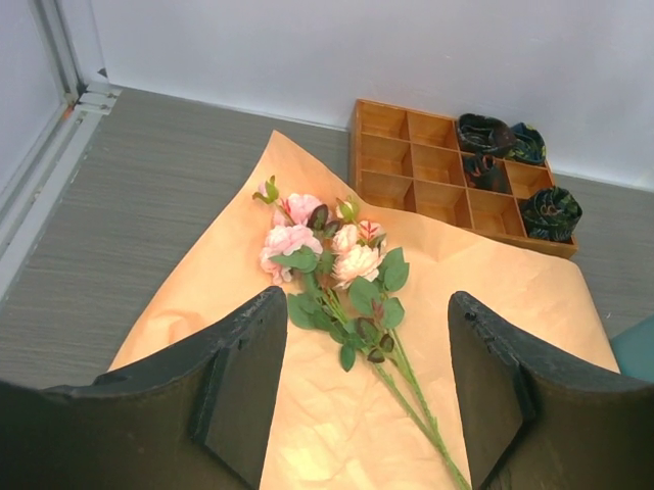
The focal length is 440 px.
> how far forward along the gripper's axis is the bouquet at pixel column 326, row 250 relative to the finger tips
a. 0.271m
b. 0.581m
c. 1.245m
a.
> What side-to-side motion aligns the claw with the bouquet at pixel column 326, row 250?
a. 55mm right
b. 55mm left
b.
